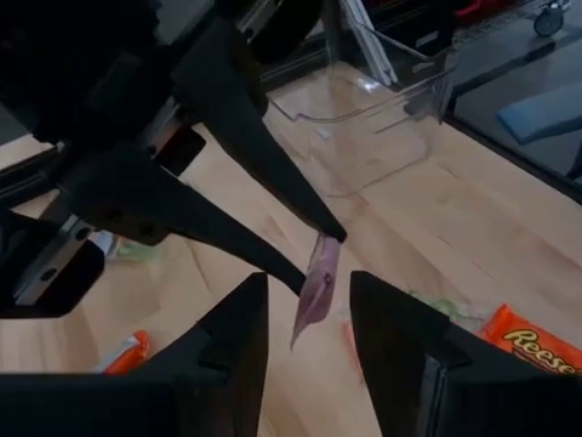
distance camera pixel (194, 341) roughly 0.066 m
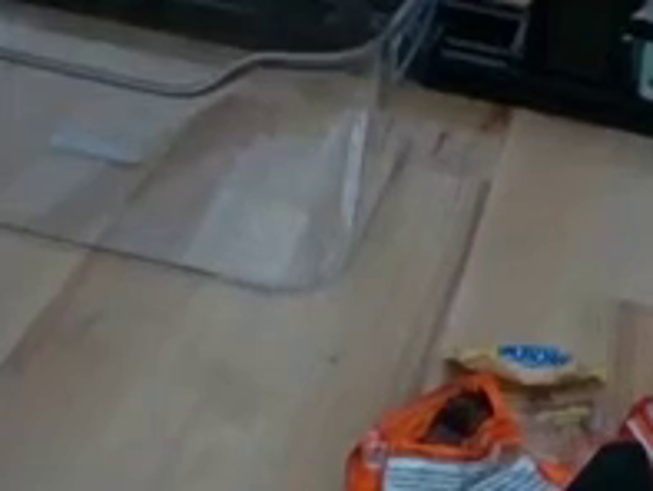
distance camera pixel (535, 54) roughly 0.531 m
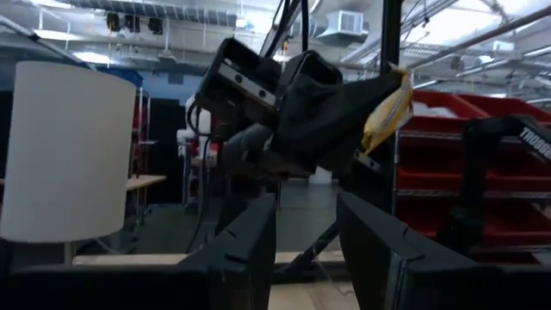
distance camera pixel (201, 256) roughly 0.062 m
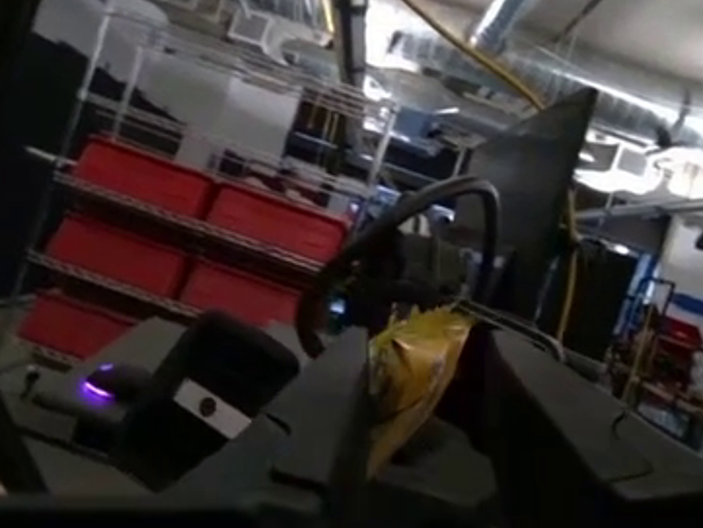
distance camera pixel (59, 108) roughly 2.928 m
